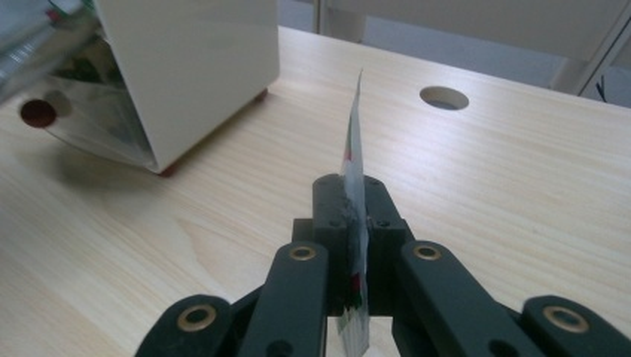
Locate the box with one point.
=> (x=192, y=60)
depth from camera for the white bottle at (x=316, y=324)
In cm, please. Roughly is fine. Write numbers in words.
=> not in this picture
